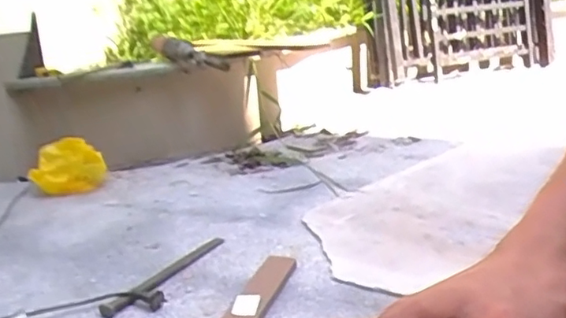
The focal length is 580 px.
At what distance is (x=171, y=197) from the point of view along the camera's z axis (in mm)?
1662

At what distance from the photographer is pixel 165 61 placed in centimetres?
213.5

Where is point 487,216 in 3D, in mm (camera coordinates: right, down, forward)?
(489, 137, 1381)

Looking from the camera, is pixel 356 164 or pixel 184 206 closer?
pixel 184 206

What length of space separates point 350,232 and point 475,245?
0.890 ft

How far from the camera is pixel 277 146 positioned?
7.299 feet

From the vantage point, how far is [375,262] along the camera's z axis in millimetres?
1121

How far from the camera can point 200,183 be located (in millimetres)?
1778

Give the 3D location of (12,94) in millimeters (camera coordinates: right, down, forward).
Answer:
(-906, -218, 1933)

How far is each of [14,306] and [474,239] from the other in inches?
36.18

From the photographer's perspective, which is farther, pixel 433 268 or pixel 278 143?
pixel 278 143

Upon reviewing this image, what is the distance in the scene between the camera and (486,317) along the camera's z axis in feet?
0.83

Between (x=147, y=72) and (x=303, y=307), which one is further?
(x=147, y=72)

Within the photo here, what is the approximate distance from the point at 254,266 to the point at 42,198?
2.764ft

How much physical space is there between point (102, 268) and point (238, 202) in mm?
449

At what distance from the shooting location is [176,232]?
140.6cm

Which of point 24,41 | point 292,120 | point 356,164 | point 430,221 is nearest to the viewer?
point 430,221

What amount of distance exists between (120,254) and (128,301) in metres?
0.27

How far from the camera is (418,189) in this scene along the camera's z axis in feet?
5.08

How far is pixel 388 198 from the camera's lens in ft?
4.88

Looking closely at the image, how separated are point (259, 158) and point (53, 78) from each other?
799mm

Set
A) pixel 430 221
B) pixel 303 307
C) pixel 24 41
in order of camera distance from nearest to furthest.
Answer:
pixel 303 307
pixel 430 221
pixel 24 41

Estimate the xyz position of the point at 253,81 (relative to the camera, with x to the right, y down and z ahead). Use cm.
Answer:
(-12.6, -33.2, 247.0)
